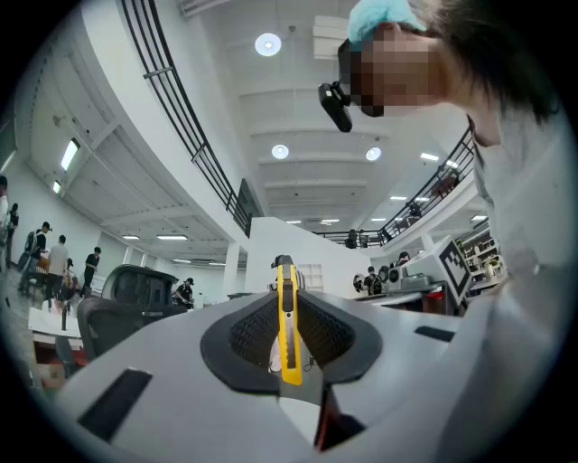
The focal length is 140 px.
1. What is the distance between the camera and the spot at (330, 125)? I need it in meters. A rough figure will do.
3.4
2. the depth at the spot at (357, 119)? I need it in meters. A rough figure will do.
3.2
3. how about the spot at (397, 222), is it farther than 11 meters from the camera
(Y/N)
N
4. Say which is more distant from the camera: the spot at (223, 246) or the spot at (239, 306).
spot at (223, 246)
